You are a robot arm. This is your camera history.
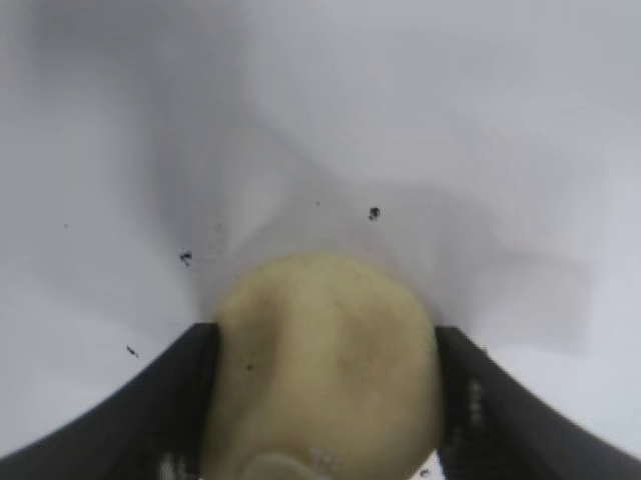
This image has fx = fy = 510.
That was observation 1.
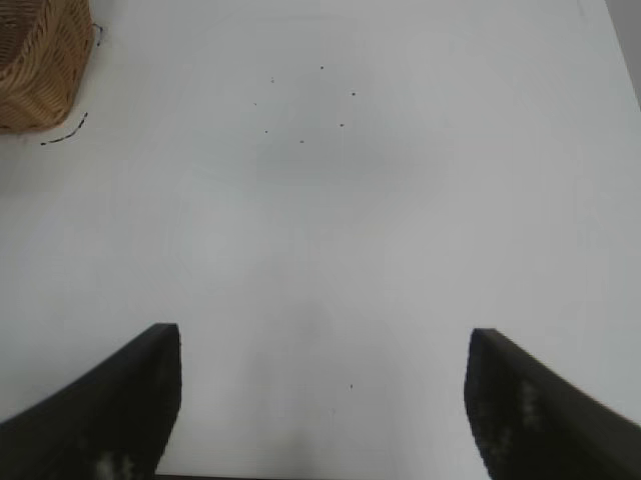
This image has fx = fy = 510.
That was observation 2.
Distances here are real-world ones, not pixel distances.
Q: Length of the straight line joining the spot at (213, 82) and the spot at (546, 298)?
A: Looks like 0.339 m.
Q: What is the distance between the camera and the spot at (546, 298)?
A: It's about 0.367 m away.
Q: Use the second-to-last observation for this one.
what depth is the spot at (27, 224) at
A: It's about 0.129 m away.
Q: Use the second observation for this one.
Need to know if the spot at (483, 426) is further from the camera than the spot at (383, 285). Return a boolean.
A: false
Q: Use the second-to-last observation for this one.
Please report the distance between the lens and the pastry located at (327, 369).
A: I'd say 0.101 m.
